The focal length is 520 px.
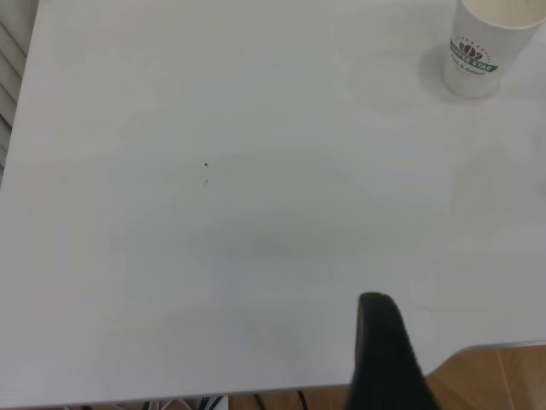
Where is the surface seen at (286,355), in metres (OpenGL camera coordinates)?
(0.007, -0.129, -0.468)

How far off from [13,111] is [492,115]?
0.57 m

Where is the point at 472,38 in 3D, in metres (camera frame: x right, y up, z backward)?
(0.182, 0.162, -0.497)

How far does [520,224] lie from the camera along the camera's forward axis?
51.5cm

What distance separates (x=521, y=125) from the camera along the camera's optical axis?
56.3cm

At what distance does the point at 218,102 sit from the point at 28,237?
0.24m

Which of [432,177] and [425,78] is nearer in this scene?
[432,177]

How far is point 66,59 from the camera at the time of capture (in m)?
0.62

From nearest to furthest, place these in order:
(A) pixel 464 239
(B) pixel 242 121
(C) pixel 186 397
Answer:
(C) pixel 186 397 → (A) pixel 464 239 → (B) pixel 242 121

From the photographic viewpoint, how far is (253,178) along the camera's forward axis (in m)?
0.54

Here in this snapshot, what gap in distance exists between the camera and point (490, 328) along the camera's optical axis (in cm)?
47.4

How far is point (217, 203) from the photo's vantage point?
53.2cm

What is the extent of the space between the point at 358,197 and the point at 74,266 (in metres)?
0.29

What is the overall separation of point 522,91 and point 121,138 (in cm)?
44.2

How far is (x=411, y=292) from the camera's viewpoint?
0.49 m

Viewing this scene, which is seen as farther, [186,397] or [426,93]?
[426,93]

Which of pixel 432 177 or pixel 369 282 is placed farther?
pixel 432 177

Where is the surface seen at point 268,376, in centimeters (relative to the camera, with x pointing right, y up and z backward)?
(-0.9, -14.5, -46.1)

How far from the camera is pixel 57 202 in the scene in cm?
53.7

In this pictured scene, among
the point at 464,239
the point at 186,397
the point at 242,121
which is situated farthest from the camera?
the point at 242,121

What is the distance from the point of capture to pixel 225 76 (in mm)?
600

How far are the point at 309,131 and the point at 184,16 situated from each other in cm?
22.3

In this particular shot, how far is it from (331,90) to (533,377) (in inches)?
29.81
